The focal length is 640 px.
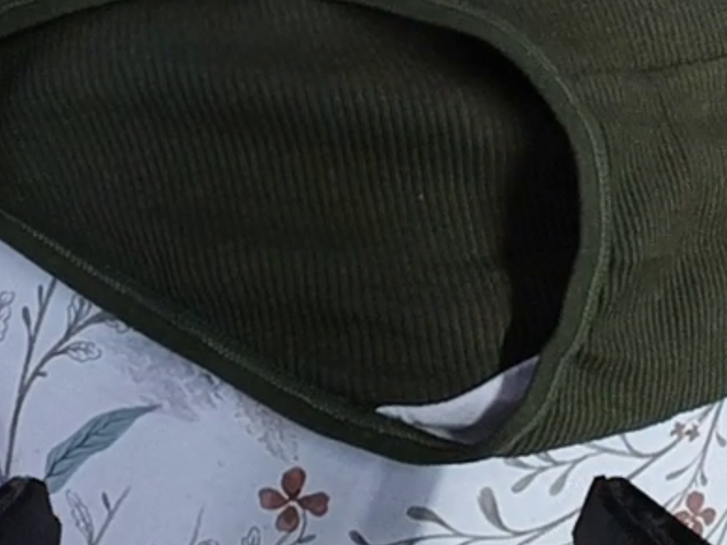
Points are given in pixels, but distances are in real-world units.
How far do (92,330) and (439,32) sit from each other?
0.095 metres

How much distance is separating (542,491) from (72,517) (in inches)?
4.26

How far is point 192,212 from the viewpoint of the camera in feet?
0.400

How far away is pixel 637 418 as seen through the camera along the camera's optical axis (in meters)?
0.134

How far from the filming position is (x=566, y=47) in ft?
0.404

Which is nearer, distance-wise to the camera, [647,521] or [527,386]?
[647,521]

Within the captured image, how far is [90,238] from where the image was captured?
4.79 inches

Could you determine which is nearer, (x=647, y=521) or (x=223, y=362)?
(x=647, y=521)

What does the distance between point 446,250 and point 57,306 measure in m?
0.083

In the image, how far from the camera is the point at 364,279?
0.127m

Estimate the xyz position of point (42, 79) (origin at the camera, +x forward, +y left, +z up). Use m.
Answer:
(0.113, 0.065, 0.038)

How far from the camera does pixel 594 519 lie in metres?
0.097

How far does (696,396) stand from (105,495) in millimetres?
137

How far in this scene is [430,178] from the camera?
127mm

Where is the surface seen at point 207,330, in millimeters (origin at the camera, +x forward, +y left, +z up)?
(125, 31, -12)

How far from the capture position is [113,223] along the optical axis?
0.398 ft

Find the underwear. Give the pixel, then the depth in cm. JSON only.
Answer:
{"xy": [358, 77], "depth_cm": 12.2}
